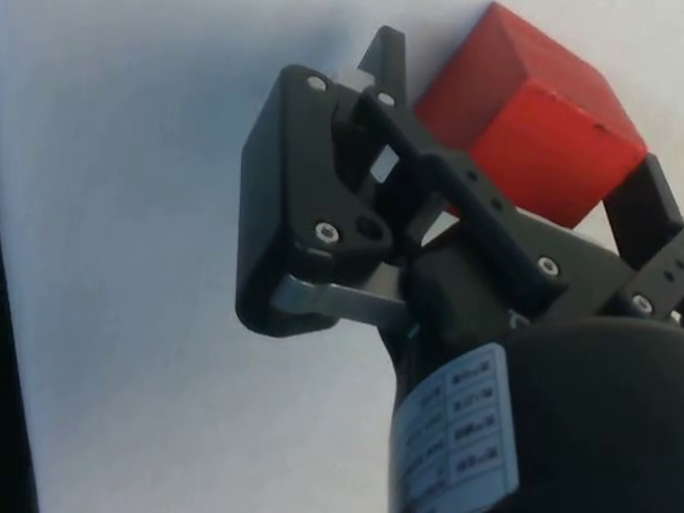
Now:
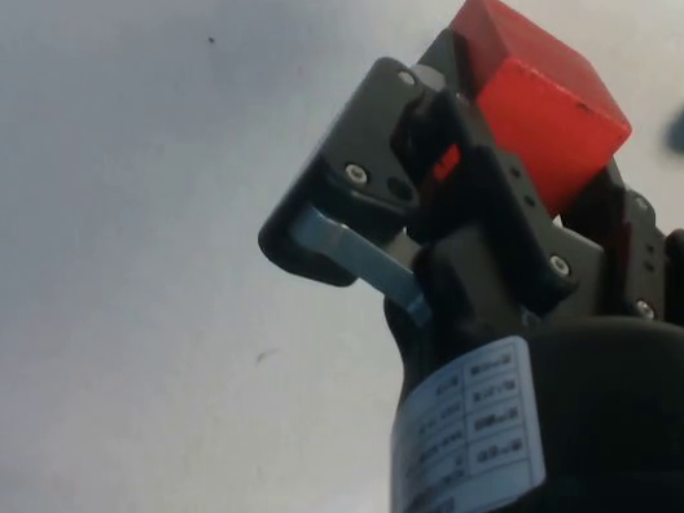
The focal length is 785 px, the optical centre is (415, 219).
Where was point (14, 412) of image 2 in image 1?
out of view
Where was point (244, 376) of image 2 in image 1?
out of view
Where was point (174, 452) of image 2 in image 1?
out of view
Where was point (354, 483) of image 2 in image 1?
out of view
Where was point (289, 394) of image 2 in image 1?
out of view
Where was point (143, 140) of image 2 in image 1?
hidden
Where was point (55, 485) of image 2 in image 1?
out of view
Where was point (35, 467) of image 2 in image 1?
out of view
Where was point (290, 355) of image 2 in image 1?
out of view
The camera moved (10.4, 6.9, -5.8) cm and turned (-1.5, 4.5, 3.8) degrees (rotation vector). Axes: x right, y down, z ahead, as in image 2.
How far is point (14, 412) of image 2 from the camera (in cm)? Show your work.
Match in image 1: out of view, so can't triangulate
Depth ≈ 49.3 cm
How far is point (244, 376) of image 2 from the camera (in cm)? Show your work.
Match in image 1: out of view, so can't triangulate
Depth ≈ 51.6 cm
